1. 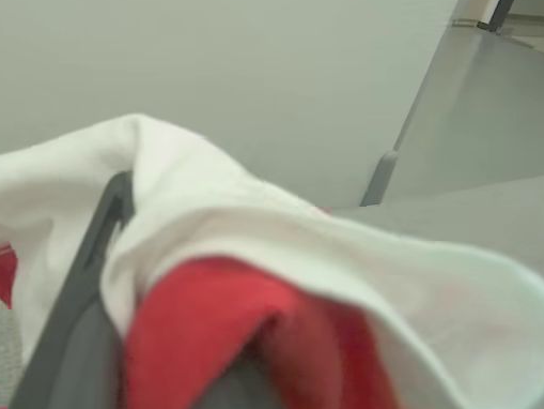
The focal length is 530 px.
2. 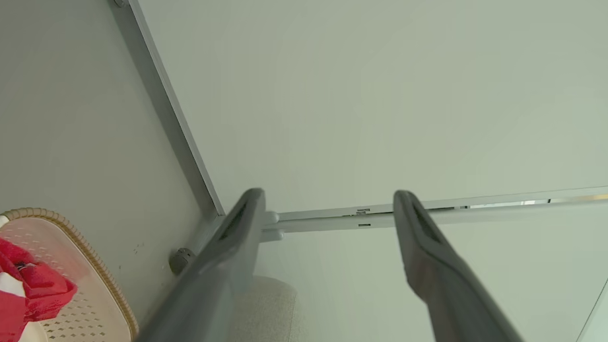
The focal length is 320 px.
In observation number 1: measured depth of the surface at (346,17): 0.82m
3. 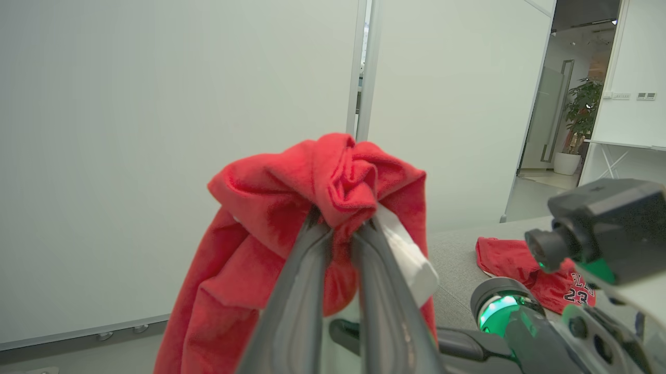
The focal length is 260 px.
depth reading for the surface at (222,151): 0.69m
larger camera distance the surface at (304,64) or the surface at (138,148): The surface at (304,64)
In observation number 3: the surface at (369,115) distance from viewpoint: 0.86m
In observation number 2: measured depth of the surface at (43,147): 0.57m
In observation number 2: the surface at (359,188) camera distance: 0.89m
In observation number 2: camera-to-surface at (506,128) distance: 0.77m
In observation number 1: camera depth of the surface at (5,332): 0.29m
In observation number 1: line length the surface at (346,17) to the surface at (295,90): 0.13m
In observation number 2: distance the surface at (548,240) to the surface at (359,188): 0.58m
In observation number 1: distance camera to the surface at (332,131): 0.95m
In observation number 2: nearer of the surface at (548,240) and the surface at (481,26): The surface at (481,26)
